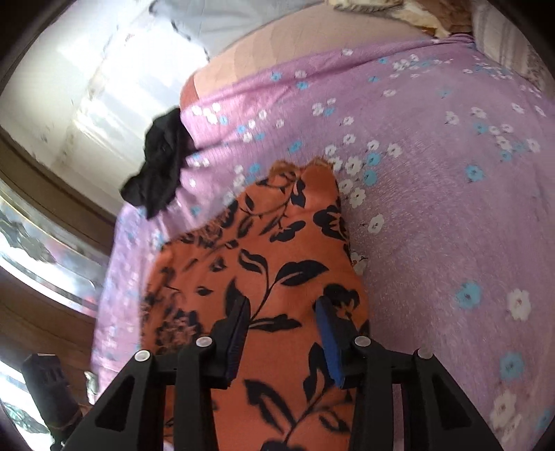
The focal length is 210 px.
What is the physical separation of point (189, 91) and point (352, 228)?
0.560 m

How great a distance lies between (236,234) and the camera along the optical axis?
214 millimetres

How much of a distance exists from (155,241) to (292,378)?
1.384ft

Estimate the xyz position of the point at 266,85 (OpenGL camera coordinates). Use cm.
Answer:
(-3.1, 34.5, -37.1)

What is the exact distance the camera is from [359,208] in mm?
197

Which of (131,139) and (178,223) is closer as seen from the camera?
(178,223)

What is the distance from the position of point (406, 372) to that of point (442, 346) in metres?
0.079

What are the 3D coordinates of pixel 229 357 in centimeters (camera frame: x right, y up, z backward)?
(-2.0, -4.4, -7.2)

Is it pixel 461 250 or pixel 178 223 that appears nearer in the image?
pixel 461 250

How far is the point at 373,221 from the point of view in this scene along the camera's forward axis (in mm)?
183

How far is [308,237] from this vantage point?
0.162 m

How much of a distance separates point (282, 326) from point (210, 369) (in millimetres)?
76

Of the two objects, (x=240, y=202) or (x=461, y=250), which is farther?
(x=240, y=202)

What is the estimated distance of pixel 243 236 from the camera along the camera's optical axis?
0.676ft

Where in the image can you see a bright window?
(86, 87)

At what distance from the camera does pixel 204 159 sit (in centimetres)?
44.3

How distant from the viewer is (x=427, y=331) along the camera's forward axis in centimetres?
11.7

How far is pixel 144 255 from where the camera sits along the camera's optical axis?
42.0 centimetres
